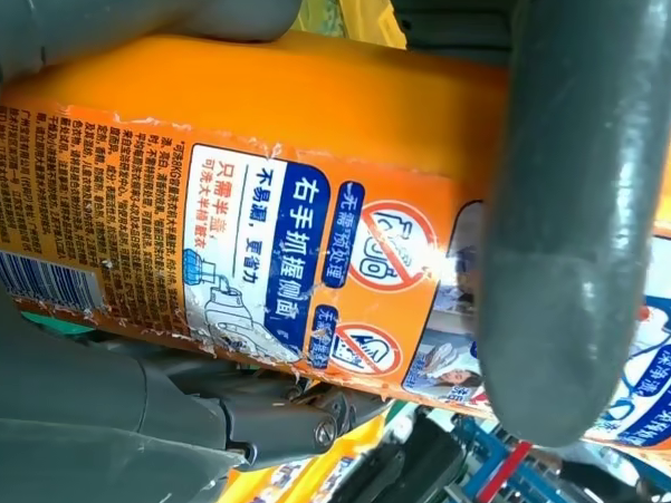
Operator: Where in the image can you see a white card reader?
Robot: not found
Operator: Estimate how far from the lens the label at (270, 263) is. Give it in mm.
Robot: 85
